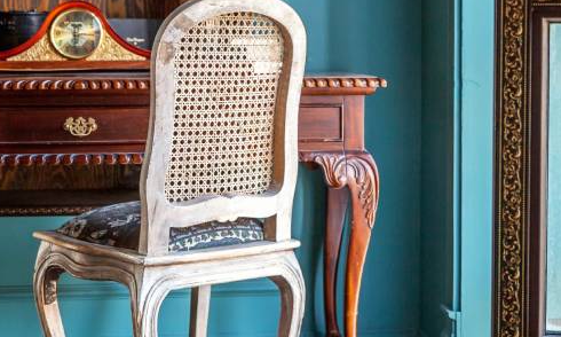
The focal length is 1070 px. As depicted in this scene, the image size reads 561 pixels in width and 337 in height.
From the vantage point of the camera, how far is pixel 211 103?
222 cm

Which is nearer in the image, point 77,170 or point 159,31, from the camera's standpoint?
point 159,31

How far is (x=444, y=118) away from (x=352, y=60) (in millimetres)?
392

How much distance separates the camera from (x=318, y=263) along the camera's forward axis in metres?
3.19

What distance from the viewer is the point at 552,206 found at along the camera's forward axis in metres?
2.65

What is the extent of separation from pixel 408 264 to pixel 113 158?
103 cm

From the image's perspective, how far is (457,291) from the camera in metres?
2.76

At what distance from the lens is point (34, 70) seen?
278 cm

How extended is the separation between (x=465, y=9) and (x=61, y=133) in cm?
105

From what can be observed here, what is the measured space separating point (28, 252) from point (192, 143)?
3.47 feet

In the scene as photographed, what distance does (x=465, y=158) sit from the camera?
2714 millimetres

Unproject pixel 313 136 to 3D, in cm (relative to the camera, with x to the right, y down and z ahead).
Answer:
(8, -8, 266)

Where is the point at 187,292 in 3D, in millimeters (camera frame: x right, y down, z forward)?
(-269, 358, 3129)

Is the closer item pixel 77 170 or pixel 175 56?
pixel 175 56

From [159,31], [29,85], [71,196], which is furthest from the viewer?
[71,196]

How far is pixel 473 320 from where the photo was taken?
2.76m

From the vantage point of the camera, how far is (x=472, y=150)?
2.71 metres

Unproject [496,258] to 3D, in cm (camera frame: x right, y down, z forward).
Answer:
(54, 23, 271)

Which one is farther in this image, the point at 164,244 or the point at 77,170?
the point at 77,170

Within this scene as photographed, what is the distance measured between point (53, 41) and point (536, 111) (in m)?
1.25

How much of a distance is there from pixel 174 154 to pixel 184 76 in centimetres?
16

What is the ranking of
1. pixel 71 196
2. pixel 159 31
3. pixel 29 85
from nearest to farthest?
1. pixel 159 31
2. pixel 29 85
3. pixel 71 196

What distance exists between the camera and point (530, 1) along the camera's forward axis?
102 inches
